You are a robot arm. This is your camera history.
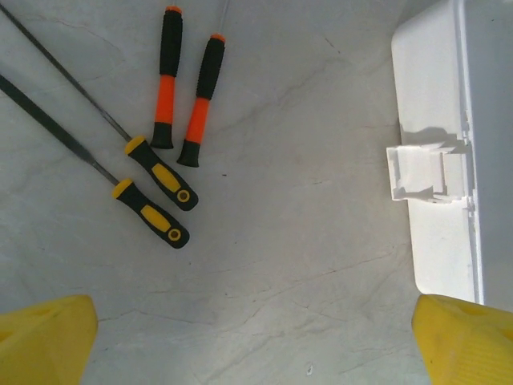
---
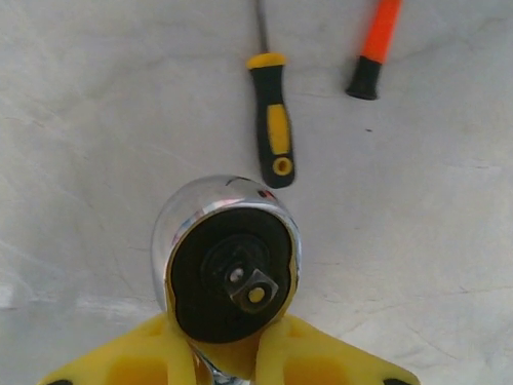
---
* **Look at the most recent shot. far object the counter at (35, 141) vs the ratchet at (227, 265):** The counter
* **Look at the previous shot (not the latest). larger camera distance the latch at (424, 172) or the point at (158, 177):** The latch at (424, 172)
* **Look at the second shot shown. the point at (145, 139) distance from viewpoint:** 17.9 cm
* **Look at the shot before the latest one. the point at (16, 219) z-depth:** 20.2 cm
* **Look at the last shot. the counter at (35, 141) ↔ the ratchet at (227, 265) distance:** 13.2 cm
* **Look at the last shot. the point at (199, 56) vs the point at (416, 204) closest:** The point at (199, 56)
